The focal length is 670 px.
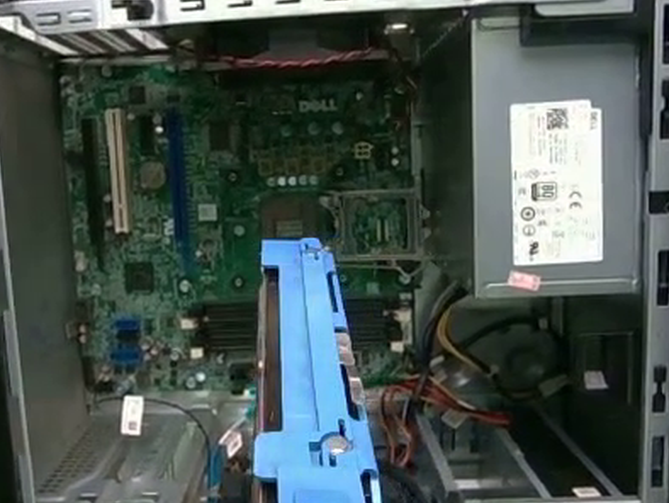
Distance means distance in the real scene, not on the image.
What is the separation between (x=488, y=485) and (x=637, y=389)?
16.1cm

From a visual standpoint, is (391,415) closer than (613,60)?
No

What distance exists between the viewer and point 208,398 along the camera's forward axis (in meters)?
0.491

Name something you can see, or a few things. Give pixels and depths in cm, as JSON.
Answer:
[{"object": "blue rail", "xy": [313, 374], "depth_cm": 17.1}, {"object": "grey power-supply box", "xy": [556, 170], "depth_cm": 33.4}]

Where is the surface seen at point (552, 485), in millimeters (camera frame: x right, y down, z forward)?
(118, 127, 379)

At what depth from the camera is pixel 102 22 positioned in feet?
0.986

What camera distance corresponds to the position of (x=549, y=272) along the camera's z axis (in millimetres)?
340

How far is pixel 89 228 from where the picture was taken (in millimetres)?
460

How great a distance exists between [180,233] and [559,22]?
0.273 meters

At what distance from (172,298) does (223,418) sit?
0.307 ft

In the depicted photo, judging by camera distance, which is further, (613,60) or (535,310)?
(535,310)

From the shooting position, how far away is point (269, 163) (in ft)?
1.504

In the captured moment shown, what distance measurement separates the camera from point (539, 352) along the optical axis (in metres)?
0.500

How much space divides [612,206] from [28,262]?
0.312 metres

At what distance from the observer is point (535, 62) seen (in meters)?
0.326

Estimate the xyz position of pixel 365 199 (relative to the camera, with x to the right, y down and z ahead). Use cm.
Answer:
(2.1, -3.6, 46.9)

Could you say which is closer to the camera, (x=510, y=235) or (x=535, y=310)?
(x=510, y=235)

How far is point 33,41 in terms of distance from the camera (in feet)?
1.293
